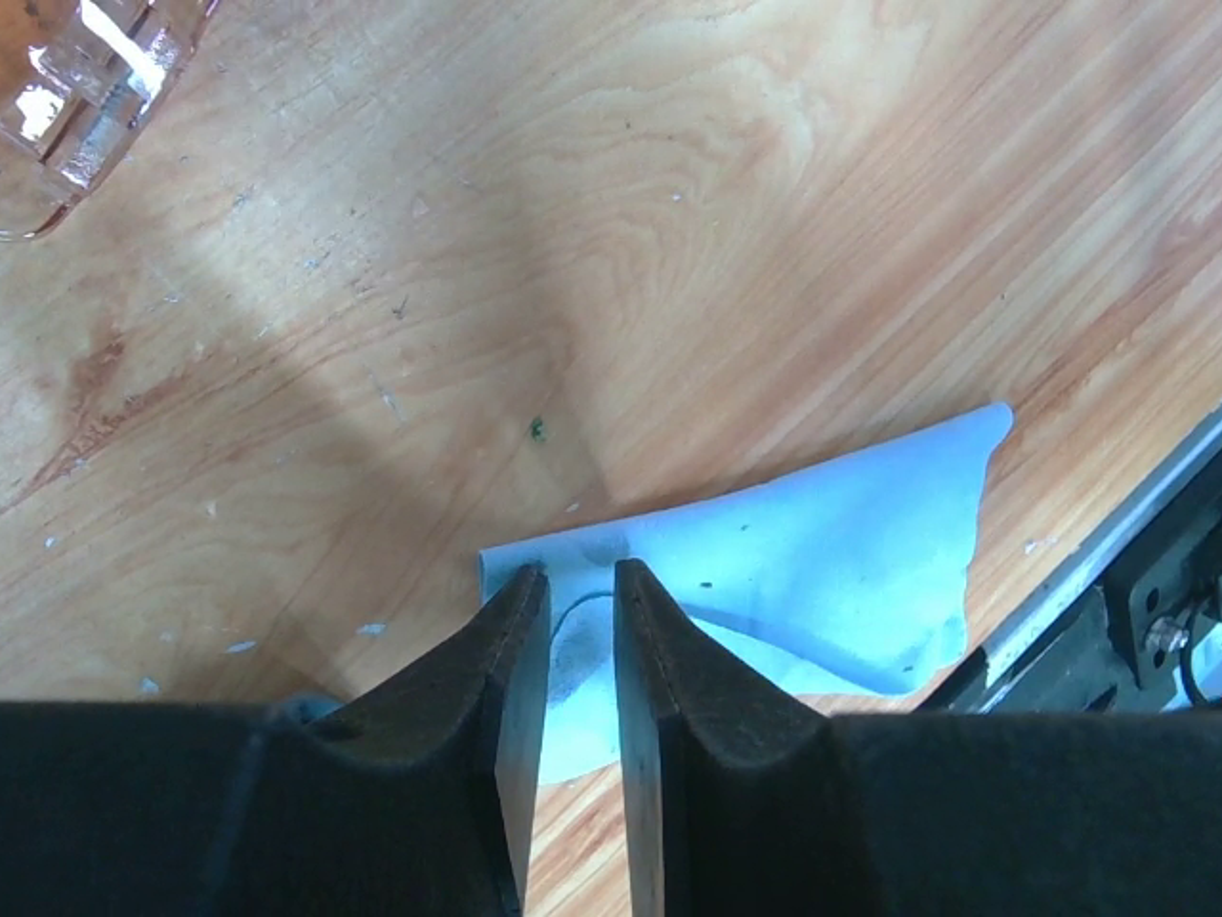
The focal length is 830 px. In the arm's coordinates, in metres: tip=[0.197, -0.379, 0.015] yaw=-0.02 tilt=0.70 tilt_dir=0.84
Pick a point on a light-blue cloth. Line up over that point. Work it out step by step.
Light-blue cloth: pixel (814, 564)
Spot straight below the gripper: (563, 559)
Gap right in the image ≈ 0.064 m
Gap up in the image ≈ -0.016 m
Image right, in the arm's axes = (cos(yaw), sin(yaw)) = (cos(-0.02), sin(-0.02)) = (1.000, -0.020)
Image up, in the arm's axes = (-sin(yaw), cos(yaw)) = (0.020, 1.000)
Move = gap right × image right + gap up × image up = 0.064 × (1.000, -0.020) + (-0.016) × (0.020, 1.000) = (0.064, -0.017) m
Target = tip + move = (0.197, -0.379) + (0.064, -0.017) = (0.261, -0.396) m
Length of the move = √(0.064² + (-0.017)²) = 0.066 m
Lined up to begin with (within 0.02 m)? 0.066 ≥ 0.02, so no
